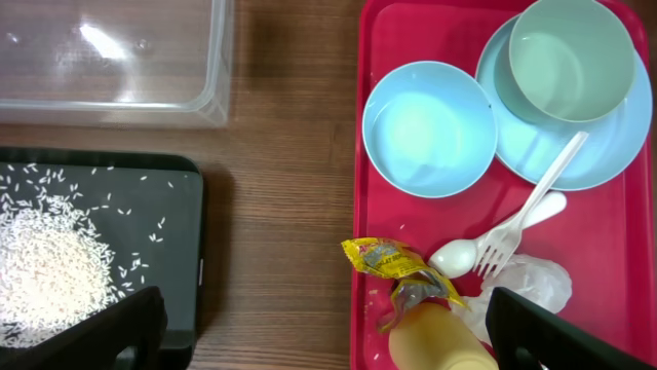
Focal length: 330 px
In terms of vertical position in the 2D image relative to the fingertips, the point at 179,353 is further down.
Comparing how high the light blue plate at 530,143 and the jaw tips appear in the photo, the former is higher.
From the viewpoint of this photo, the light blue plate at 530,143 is 335 mm away.
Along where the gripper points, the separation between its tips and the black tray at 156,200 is 201 mm.
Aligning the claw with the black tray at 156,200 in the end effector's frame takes 161 mm to the left and 77 mm down.
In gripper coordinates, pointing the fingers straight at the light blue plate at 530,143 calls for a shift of 204 mm to the right and 37 mm down.
